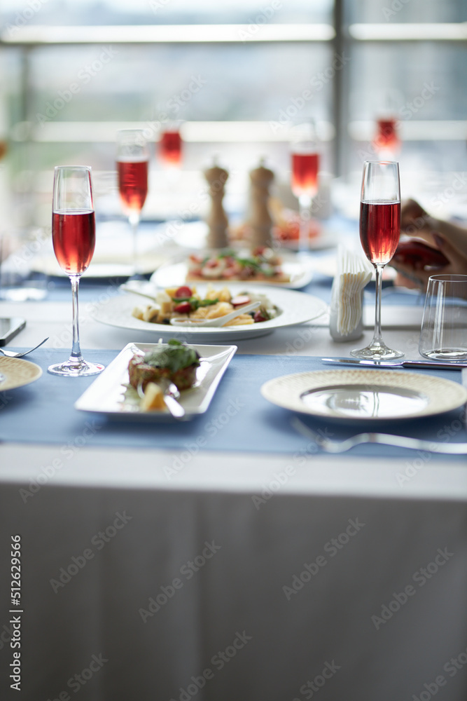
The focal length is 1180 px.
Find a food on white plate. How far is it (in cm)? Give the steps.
Pixel: (204, 305)
Opposite edges: (136, 307), (277, 310)
Span in pixels = √((277 - 136)² + (310 - 307)²) = 141 px
True span ≈ 17.9 cm
Depth = focal length × true span / span in pixels = 1180 × 17.9 / 141 = 149.8 cm
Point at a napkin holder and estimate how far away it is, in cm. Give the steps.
Pixel: (348, 296)
Opposite edges: (342, 342), (352, 253)
Span in pixels = √((352 - 342)² + (342 - 253)²) = 90 px
True span ≈ 11.2 cm
Depth = focal length × true span / span in pixels = 1180 × 11.2 / 90 = 146.8 cm
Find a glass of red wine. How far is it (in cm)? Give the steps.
Pixel: (73, 249)
Opposite edges: (73, 165), (77, 376)
Span in pixels = √((77 - 73)² + (376 - 165)²) = 211 px
True span ≈ 23.8 cm
Depth = focal length × true span / span in pixels = 1180 × 23.8 / 211 = 133.1 cm
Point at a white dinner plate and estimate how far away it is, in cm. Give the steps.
Pixel: (279, 297)
Opposite edges: (96, 320), (325, 310)
Span in pixels = √((325 - 96)² + (320 - 310)²) = 229 px
True span ≈ 29.1 cm
Depth = focal length × true span / span in pixels = 1180 × 29.1 / 229 = 149.9 cm
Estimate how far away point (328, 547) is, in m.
1.076
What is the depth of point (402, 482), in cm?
107.8
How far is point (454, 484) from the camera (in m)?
1.077
